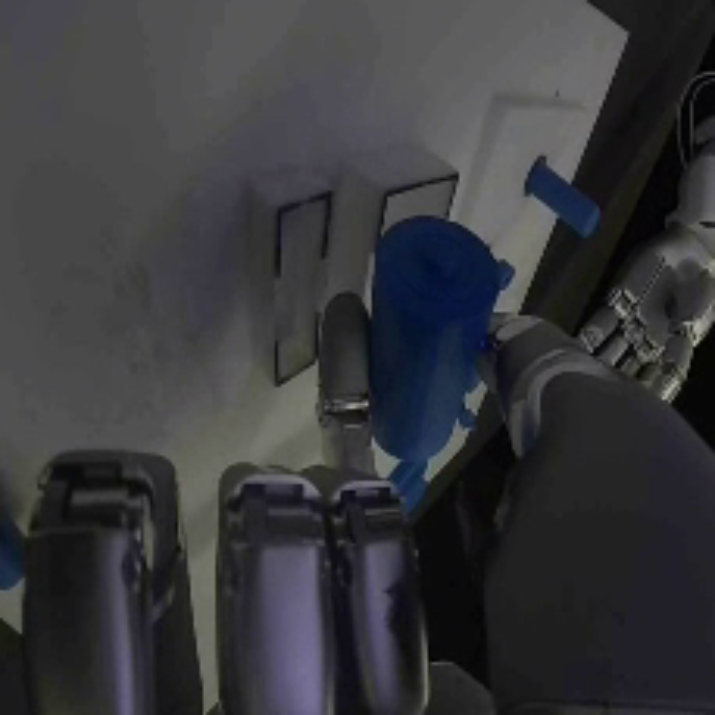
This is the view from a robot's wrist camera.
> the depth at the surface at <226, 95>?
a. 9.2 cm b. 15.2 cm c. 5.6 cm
a
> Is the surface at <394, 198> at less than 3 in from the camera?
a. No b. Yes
a
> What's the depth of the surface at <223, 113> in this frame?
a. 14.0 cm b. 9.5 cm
b
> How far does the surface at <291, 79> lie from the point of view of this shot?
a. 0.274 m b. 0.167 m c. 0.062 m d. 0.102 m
d
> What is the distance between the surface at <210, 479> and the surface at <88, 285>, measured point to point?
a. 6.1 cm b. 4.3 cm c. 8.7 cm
c
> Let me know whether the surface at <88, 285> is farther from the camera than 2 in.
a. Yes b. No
a
